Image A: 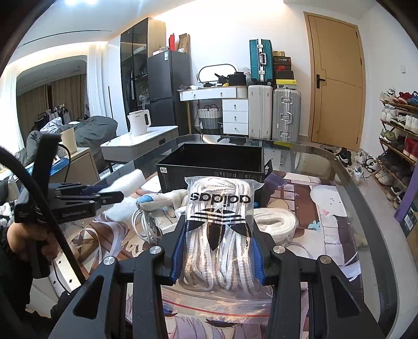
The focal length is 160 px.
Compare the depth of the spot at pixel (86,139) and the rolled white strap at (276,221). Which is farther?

spot at pixel (86,139)

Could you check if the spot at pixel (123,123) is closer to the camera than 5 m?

yes

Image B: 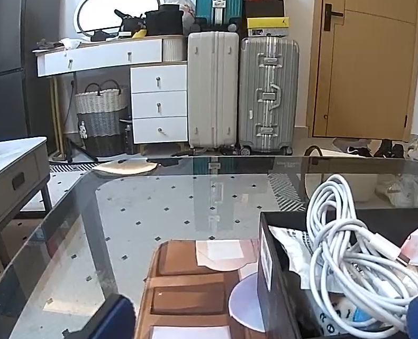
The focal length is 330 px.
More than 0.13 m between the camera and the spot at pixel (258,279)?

yes

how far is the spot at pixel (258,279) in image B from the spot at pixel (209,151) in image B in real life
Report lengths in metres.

1.765

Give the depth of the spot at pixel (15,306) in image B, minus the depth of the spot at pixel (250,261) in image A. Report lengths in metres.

0.154

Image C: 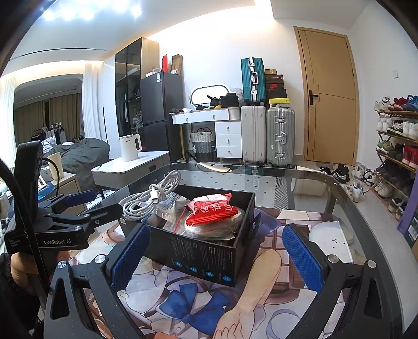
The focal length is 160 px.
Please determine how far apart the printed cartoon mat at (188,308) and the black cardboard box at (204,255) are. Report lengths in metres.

0.070

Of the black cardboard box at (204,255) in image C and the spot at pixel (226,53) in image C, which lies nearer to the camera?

black cardboard box at (204,255) in image C

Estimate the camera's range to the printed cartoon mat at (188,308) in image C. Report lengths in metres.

0.137

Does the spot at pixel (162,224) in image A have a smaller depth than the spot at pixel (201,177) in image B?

yes

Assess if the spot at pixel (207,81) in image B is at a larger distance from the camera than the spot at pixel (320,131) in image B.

no

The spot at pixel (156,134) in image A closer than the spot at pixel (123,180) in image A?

no

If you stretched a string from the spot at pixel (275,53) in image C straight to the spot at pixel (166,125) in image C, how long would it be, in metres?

1.954

